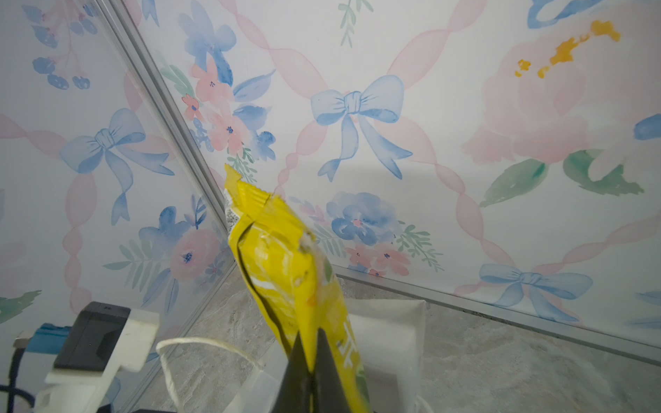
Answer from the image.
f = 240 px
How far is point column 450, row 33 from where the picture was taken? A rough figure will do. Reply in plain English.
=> Looks like 0.28 m.
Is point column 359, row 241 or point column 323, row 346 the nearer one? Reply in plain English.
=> Point column 323, row 346 is nearer the lens.
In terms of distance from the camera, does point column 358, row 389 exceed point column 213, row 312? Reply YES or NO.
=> NO
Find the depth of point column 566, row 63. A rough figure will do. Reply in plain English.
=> Point column 566, row 63 sits about 0.27 m away.
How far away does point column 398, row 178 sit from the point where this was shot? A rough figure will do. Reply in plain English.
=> About 0.41 m.
